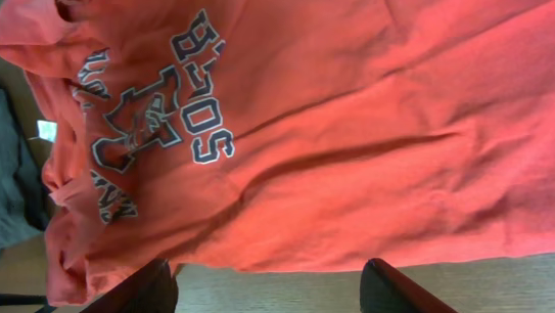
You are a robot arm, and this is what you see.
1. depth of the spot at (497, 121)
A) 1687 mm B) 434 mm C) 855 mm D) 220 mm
D) 220 mm
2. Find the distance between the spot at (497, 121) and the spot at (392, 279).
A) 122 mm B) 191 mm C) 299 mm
B) 191 mm
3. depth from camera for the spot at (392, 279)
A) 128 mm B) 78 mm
B) 78 mm
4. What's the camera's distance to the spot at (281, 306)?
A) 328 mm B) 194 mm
A) 328 mm
